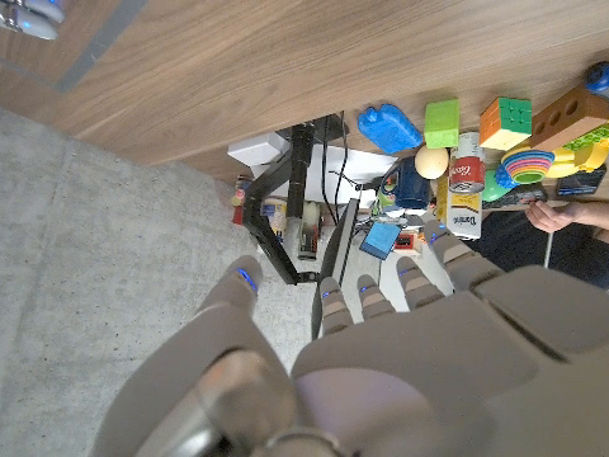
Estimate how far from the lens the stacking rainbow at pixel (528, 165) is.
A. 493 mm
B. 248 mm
A. 493 mm
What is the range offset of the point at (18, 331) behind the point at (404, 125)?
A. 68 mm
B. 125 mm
B. 125 mm
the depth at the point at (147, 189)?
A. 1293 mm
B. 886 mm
B. 886 mm
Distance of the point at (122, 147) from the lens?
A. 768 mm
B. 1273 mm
A. 768 mm
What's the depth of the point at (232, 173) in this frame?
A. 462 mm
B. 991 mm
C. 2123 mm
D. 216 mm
B. 991 mm
